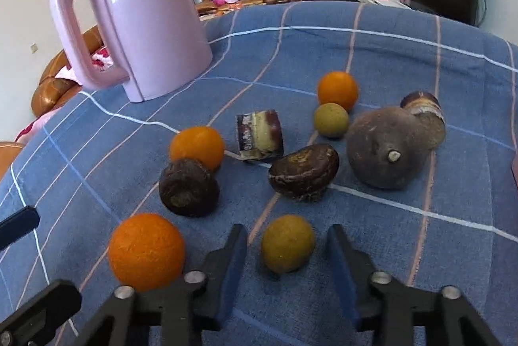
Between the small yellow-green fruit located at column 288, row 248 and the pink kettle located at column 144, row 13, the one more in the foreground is the small yellow-green fruit.
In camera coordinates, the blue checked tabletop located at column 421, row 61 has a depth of 19.4 cm.
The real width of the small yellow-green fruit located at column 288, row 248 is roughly 2.6 cm.
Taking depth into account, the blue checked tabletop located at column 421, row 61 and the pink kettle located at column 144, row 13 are 29.9 cm apart.
